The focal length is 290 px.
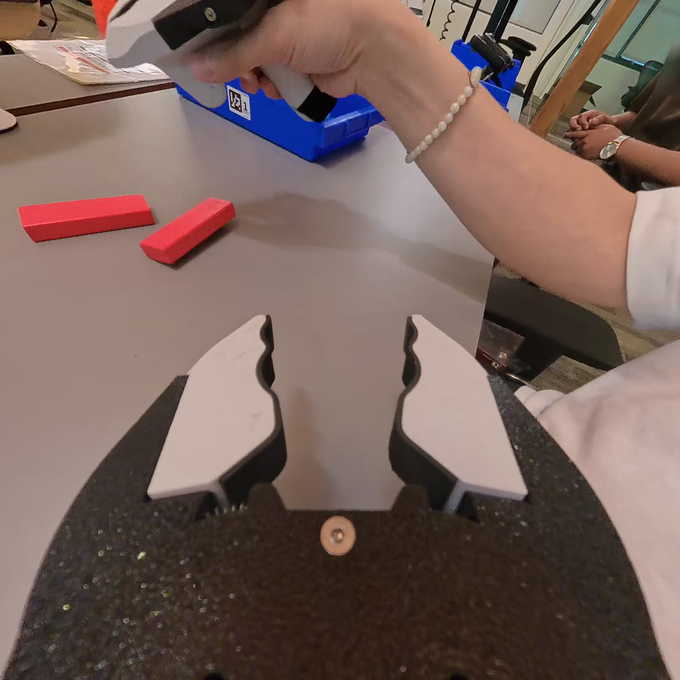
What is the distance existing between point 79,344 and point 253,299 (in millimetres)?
123

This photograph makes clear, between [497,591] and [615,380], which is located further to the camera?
[615,380]

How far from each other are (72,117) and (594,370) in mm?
1921

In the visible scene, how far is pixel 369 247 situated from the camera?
332mm

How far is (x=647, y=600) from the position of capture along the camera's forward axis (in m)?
0.143

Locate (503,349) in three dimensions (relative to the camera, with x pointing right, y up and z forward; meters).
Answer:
(0.233, -0.013, 0.407)

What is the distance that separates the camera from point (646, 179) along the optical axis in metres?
0.775

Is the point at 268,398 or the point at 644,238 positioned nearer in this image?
the point at 268,398

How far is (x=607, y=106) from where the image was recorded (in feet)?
14.515

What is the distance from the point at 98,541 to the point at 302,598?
39mm

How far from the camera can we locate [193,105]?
456mm

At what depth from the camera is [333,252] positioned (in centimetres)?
31.2

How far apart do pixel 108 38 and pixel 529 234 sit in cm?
33.4

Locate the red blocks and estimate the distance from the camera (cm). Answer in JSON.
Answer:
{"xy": [84, 217], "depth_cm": 24.4}

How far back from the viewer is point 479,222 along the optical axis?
0.856 ft

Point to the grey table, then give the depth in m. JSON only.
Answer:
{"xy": [110, 331], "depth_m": 0.206}

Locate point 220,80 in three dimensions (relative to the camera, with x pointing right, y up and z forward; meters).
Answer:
(-0.082, 0.178, 0.196)

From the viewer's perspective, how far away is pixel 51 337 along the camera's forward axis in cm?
19.4

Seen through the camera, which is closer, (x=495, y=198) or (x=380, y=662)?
(x=380, y=662)
